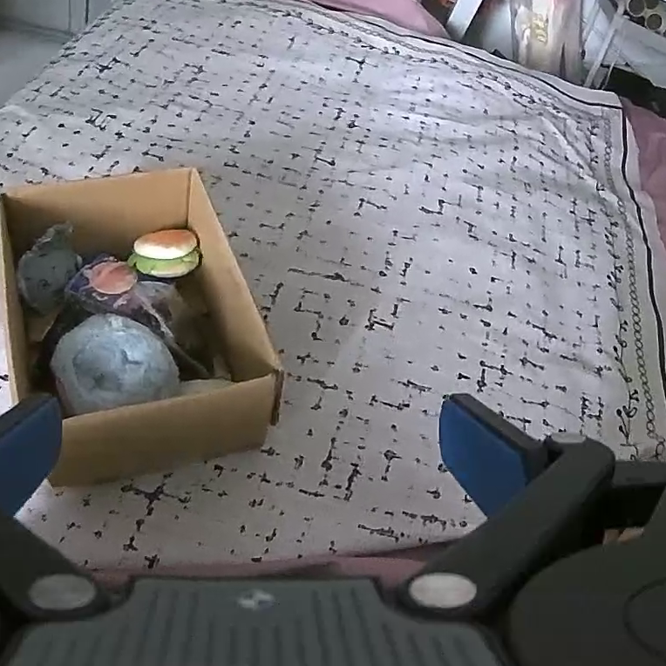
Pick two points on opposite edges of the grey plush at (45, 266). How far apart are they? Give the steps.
True size ≈ 4.2 cm
Endpoints: (22, 254), (71, 279)
Size in the image = √((71 − 22)² + (279 − 254)²) = 55 px
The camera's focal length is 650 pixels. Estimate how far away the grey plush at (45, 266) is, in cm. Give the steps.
Distance = focal length × true size / size in the image = 650 × 4.2 / 55 = 49.6 cm
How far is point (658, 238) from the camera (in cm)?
67.7
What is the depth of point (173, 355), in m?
0.420
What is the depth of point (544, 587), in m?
0.057
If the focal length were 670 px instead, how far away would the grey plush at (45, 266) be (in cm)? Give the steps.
Distance = focal length × true size / size in the image = 670 × 4.2 / 55 = 51.2 cm
